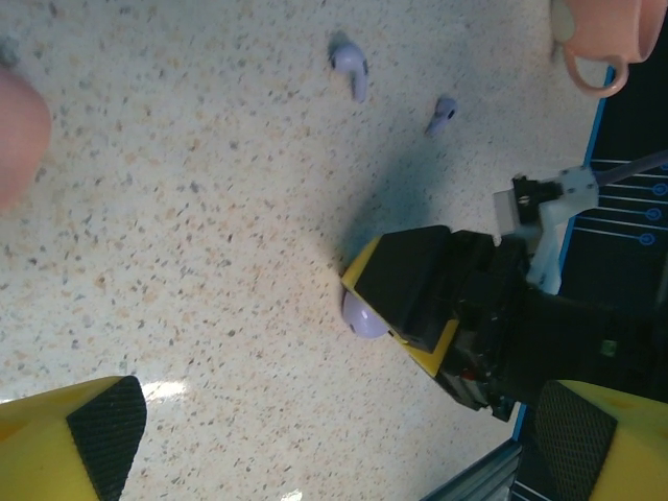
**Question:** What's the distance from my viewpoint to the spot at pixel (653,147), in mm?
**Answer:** 589 mm

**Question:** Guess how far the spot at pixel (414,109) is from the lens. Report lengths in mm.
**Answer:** 271 mm

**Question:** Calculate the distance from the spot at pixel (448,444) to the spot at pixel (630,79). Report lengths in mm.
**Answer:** 605 mm

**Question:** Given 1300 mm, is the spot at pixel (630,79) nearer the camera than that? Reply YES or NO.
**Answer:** YES

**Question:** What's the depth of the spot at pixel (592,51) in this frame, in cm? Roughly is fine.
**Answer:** 39 cm

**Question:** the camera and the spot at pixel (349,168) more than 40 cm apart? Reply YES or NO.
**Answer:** NO

